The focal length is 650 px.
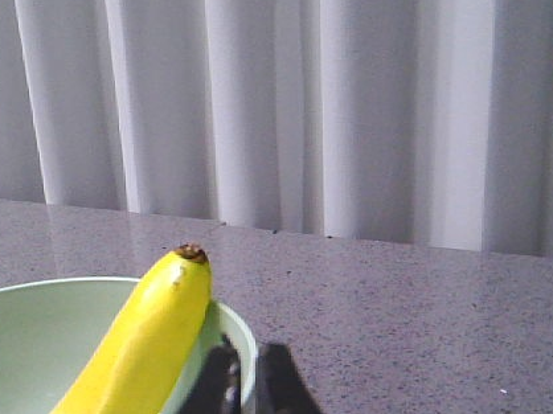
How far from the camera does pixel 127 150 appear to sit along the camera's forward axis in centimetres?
78.1

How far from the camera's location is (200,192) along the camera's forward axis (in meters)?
0.784

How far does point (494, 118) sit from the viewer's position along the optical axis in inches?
24.29

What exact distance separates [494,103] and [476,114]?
0.060 feet

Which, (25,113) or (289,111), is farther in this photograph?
(25,113)

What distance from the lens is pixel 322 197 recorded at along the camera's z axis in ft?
2.365

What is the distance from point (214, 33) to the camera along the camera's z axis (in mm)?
695

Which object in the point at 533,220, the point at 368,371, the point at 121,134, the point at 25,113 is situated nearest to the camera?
the point at 368,371

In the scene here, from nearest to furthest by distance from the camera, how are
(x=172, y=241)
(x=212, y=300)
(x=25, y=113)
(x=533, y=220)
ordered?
(x=212, y=300)
(x=533, y=220)
(x=172, y=241)
(x=25, y=113)

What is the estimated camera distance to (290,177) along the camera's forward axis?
0.736 meters

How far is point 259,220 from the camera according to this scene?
2.477ft

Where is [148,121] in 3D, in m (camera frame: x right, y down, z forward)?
(-0.152, -0.103, 0.767)

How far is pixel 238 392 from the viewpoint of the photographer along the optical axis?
0.311 ft

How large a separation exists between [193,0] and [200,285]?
0.482 m

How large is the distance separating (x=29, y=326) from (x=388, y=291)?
0.315 m

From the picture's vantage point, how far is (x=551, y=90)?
62.1 cm

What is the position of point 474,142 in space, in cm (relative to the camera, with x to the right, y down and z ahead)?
(18.8, -6.2, 63.3)

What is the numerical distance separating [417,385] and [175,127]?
0.456 m

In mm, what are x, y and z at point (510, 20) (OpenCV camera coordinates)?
(206, -165, 594)

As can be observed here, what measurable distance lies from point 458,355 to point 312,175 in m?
0.307

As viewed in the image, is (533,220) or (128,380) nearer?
(128,380)

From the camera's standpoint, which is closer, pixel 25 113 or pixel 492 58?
pixel 492 58

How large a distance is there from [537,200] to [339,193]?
0.193 m
